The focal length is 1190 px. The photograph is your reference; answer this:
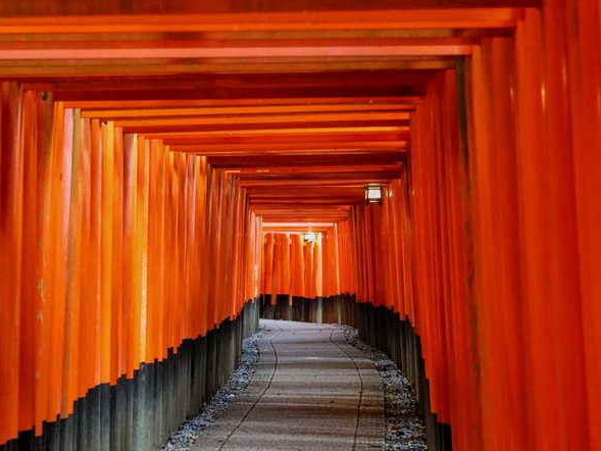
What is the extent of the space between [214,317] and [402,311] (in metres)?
2.89

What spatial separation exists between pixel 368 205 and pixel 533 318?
717 inches

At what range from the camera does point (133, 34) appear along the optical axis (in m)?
5.34

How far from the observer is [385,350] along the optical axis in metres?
23.7

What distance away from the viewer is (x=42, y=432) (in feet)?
25.7

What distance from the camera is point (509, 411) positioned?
18.0ft

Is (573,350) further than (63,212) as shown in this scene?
No

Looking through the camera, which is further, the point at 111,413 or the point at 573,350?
the point at 111,413

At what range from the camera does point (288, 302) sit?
3918 cm

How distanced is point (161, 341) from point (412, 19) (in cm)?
853

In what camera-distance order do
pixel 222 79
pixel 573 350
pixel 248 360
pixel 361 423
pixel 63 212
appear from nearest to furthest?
pixel 573 350 → pixel 222 79 → pixel 63 212 → pixel 361 423 → pixel 248 360

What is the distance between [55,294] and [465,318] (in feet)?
9.88

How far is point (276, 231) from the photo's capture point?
3709 centimetres

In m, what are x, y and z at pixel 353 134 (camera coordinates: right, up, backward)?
(0.47, 0.81, -10.78)

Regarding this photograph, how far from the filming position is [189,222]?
14.9 m

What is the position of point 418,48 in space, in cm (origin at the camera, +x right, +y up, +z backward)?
(56, 84, -578)

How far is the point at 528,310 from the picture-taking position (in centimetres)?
498

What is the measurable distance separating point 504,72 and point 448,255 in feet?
8.45

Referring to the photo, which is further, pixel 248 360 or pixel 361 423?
pixel 248 360

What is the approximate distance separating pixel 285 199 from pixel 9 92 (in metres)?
16.1

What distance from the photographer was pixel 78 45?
5471 mm

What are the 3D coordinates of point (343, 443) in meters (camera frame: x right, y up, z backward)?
(0.47, -2.41, -13.19)

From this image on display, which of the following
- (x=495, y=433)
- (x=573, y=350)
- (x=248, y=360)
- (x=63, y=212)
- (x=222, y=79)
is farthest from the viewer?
(x=248, y=360)
